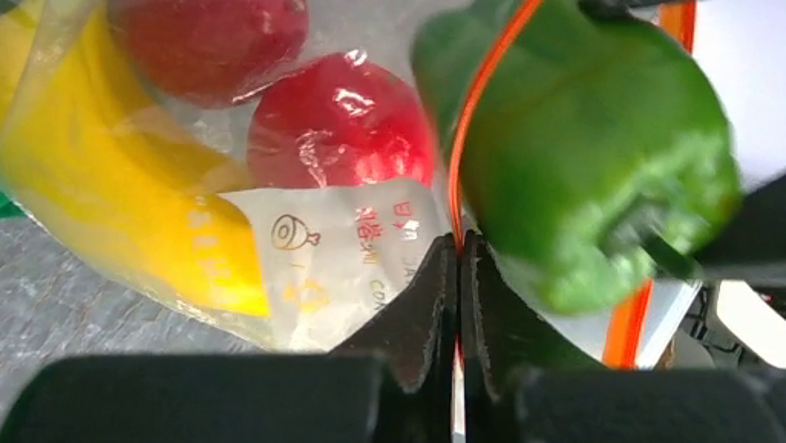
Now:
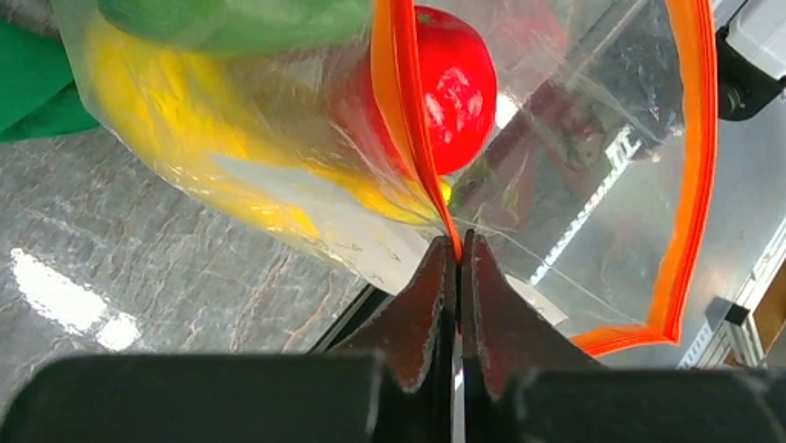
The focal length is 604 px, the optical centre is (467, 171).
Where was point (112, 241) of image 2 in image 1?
[70, 328]
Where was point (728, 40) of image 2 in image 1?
hidden
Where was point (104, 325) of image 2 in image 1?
hidden
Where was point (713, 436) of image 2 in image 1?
on the gripper
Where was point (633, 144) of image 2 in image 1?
hidden
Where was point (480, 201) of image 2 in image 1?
hidden
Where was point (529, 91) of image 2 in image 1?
hidden
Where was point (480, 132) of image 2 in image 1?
hidden
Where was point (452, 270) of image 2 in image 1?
on the gripper
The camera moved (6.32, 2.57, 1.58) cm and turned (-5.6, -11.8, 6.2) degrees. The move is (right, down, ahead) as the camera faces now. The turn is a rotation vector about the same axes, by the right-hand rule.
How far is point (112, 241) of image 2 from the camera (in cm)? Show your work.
Same point in image 1: (70, 328)
Lens distortion: small
With the camera's turn undone = (70, 328) rotated by (5.6, 11.8, -6.2) degrees = (248, 285)
Disparity in x = 248 - 112 = 136 px
Pixels from centre = 248 - 467 = -219 px
Depth = (focal length · move right - pixels from centre · move ahead) / disparity = (604 · 6.32 - (-219) · 1.58) / 136 = (3817.28 - (-346.02)) / 136 = 4163.3 / 136 = 30.6 cm
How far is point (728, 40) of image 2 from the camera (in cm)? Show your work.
Same point in image 1: hidden, so can't triangulate
Depth by eye ≈ 41.9 cm
